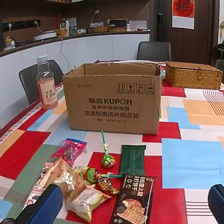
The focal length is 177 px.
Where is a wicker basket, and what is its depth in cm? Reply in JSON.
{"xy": [194, 76], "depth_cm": 73.5}
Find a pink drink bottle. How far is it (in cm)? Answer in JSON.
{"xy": [46, 90], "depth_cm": 55.4}
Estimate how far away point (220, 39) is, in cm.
208.1
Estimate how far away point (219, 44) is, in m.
2.079
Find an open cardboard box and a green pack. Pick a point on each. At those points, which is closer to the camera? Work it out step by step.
Open cardboard box: at (113, 102), depth: about 40.1 cm
Green pack: at (132, 159), depth: about 35.3 cm
Comparison: 35.3 < 40.1
Closer to the camera: green pack
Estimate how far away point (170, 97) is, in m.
0.659
